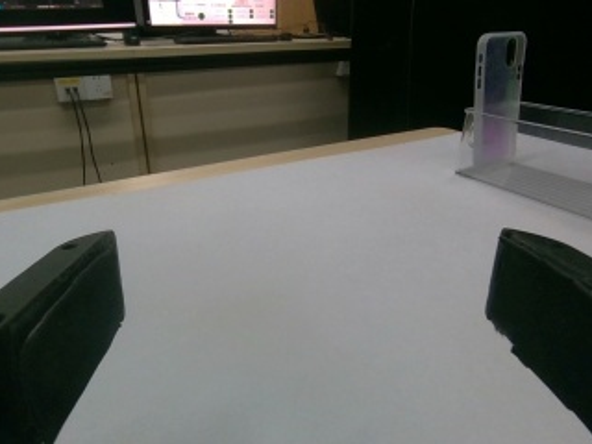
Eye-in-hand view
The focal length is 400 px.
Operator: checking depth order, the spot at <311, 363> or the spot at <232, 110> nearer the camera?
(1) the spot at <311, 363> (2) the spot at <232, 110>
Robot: 1
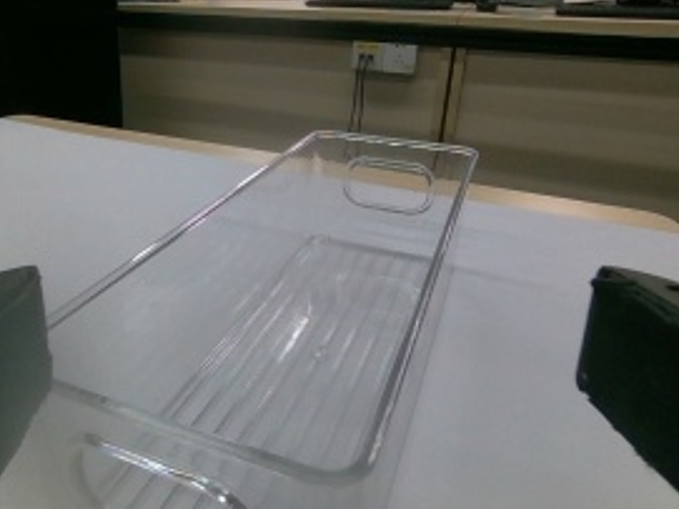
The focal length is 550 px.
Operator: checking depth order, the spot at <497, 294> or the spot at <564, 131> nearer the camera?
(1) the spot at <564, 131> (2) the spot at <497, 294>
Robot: 2
